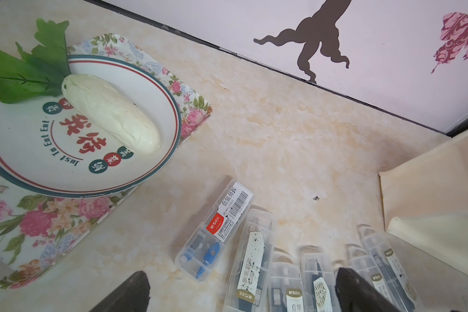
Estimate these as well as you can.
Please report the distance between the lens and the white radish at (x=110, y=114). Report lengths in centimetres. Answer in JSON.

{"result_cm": 22.0}

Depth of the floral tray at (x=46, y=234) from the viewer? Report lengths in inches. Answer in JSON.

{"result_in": 7.7}

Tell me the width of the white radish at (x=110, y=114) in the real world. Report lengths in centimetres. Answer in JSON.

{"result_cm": 4.4}

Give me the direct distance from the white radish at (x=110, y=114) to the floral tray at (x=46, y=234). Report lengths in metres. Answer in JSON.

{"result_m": 0.128}

